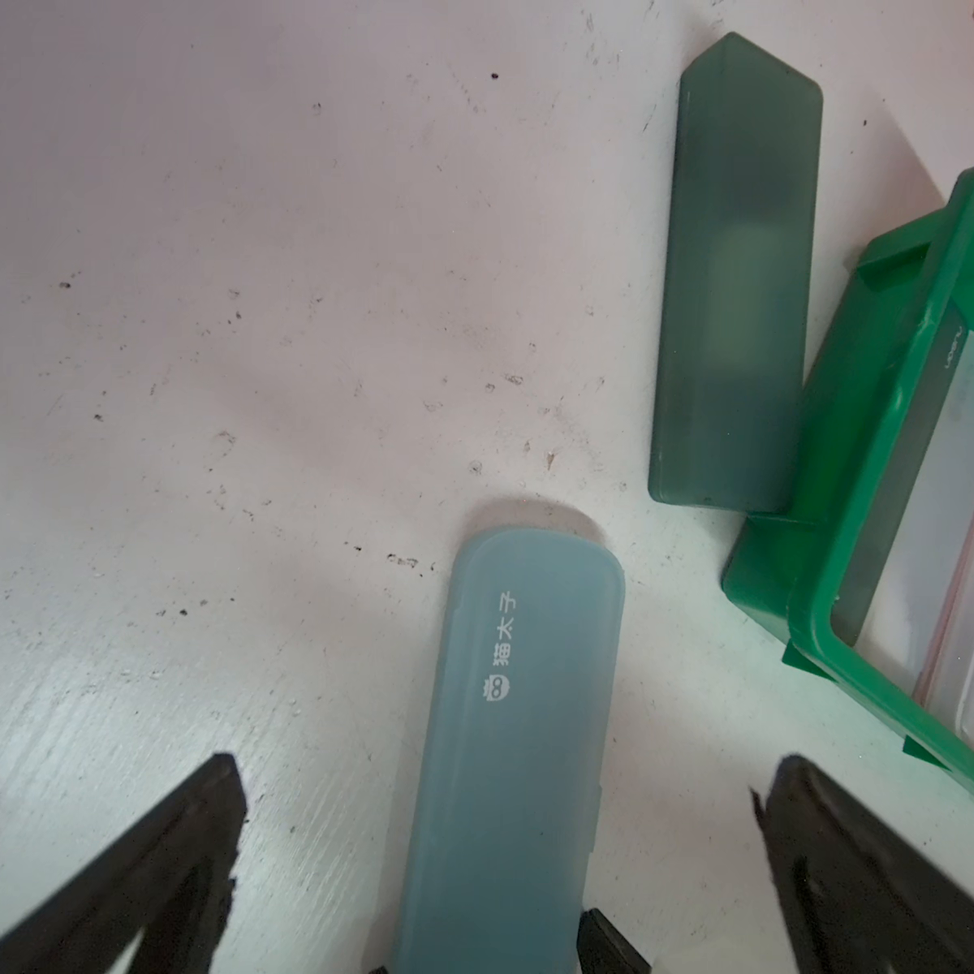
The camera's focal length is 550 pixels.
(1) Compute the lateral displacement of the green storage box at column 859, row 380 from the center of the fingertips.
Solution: From here, 17.4 centimeters right.
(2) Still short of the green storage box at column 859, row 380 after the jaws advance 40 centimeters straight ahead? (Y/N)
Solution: N
